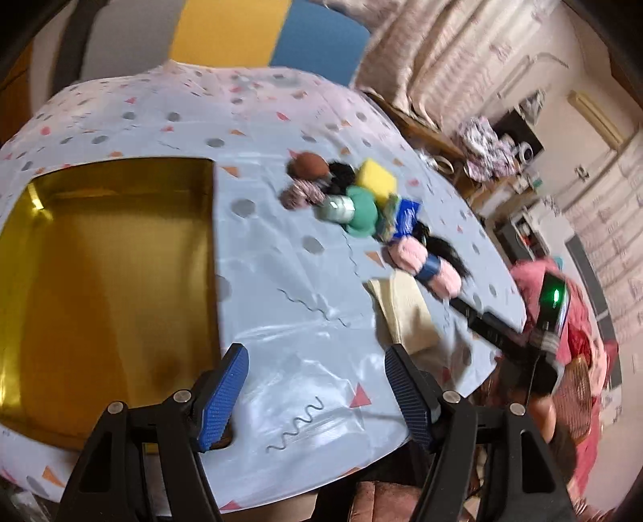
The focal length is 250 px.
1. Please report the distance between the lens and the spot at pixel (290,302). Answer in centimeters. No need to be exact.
approximately 25cm
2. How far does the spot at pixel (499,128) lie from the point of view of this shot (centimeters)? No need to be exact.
approximately 149cm
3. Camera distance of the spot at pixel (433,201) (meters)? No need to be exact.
approximately 0.52m
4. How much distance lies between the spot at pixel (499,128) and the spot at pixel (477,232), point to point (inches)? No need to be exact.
approximately 79in
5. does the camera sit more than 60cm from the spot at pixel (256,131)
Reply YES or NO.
NO
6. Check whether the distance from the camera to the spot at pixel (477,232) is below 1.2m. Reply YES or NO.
YES
